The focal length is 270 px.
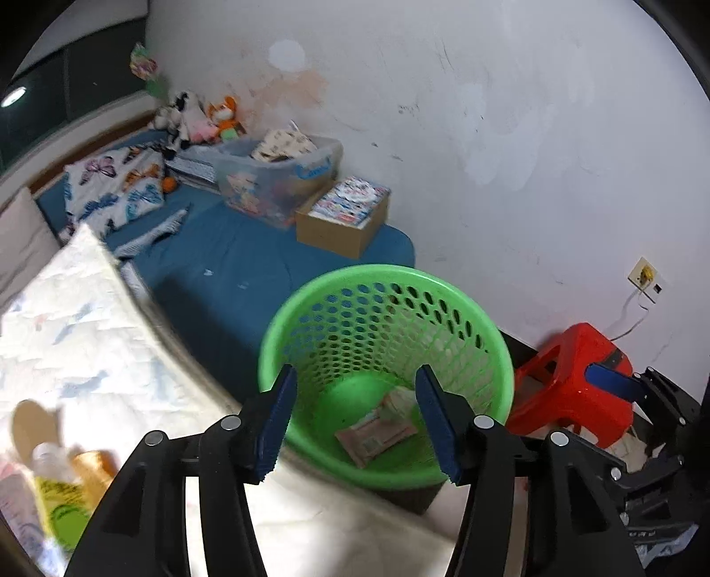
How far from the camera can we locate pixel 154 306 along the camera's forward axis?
2.014 feet

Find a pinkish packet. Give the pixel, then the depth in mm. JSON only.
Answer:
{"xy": [377, 437], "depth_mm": 409}

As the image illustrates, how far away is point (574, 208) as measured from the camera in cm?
54.3

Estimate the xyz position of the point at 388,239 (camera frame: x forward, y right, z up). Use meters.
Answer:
(0.869, 0.110, 0.201)

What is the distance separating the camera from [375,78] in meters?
0.625

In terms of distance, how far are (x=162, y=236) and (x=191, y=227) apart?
12.3cm

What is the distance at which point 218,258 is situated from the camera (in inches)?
29.42

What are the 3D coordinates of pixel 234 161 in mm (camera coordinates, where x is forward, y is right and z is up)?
(735, -384, 449)

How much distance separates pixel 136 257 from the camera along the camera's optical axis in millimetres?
729

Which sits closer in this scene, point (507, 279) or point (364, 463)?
point (364, 463)

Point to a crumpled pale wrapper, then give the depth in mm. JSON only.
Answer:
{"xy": [400, 400], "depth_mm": 428}

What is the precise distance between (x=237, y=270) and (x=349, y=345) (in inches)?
18.14

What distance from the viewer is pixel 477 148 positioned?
2.032ft

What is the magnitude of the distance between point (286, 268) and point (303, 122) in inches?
23.28

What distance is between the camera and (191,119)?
96.9 cm

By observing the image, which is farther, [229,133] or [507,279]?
[229,133]

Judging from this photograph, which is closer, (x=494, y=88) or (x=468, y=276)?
(x=494, y=88)

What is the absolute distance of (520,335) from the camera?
2.930 ft

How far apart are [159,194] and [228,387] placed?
1.094 m

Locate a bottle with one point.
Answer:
[58,484]
